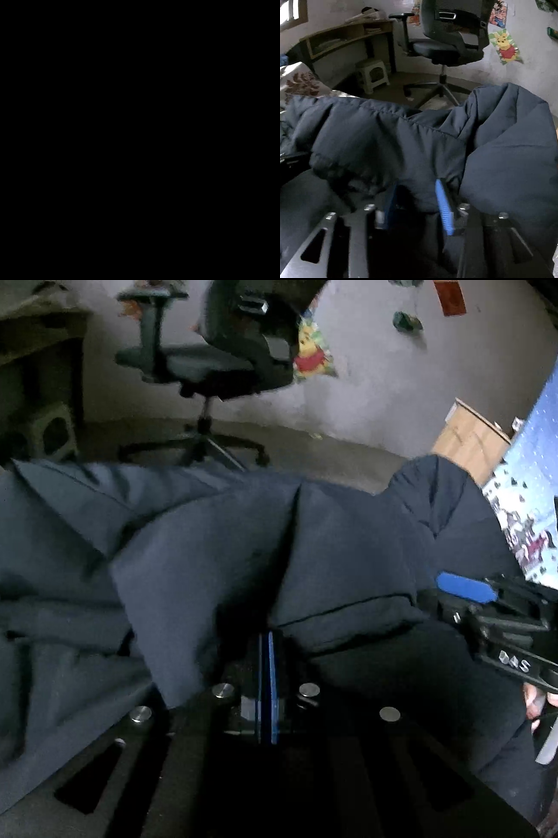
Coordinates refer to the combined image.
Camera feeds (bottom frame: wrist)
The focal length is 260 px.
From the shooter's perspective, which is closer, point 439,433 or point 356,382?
point 356,382

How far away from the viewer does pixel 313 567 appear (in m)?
0.134

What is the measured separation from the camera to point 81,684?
0.296 ft

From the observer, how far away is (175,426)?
1.211 meters

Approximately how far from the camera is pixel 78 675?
9.2 cm

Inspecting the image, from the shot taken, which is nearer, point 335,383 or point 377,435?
point 335,383

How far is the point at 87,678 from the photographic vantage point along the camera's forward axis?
0.093m

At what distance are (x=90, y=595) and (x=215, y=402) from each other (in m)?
1.528

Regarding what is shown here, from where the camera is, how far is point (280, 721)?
70mm

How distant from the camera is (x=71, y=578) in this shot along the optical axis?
103 millimetres

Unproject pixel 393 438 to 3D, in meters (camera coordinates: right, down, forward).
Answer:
(0.951, -0.988, 1.855)

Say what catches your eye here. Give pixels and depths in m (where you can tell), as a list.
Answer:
- wooden board [473, 441]
- dark navy padded jacket [216, 559]: 0.111 m

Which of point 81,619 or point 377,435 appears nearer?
point 81,619

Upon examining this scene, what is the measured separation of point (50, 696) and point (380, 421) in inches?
85.17

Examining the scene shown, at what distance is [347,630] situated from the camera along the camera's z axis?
0.426 ft

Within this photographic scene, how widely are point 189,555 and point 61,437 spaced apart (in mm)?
1191

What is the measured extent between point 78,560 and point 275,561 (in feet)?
0.337

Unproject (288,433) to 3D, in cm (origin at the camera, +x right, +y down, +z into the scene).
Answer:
(7.1, -78.7, 151.8)
